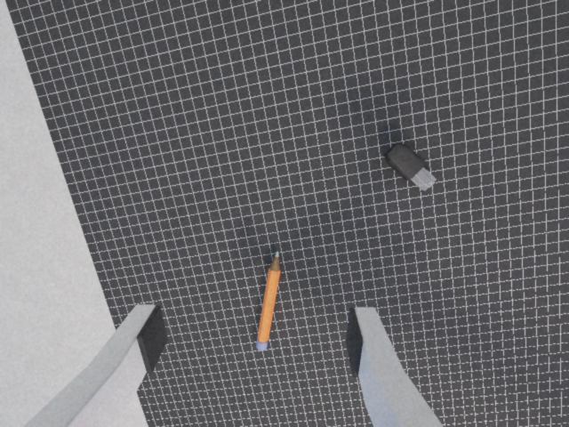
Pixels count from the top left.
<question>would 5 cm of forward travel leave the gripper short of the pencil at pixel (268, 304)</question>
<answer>Yes.</answer>
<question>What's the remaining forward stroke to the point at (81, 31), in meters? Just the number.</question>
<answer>0.161</answer>
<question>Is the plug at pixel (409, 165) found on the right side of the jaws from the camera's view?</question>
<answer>Yes.</answer>
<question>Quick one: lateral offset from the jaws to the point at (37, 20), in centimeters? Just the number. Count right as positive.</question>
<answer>-18.2</answer>
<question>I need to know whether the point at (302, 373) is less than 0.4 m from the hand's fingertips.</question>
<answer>Yes.</answer>
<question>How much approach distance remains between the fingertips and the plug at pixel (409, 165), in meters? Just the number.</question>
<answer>0.114</answer>
